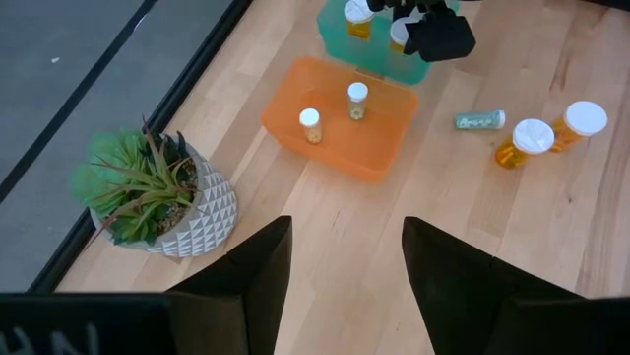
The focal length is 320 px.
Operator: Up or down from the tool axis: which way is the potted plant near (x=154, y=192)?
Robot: down
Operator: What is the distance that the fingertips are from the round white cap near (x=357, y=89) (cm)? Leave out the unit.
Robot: 36.0
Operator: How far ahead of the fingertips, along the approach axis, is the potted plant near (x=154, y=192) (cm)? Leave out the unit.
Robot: 18.8
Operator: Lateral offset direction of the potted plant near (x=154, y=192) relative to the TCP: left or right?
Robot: left
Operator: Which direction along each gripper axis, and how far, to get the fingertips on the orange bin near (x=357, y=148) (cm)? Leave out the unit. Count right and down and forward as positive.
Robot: [+4.8, +6.2, +36.8]
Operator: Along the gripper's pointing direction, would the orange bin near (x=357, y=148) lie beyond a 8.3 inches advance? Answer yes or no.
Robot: Yes.
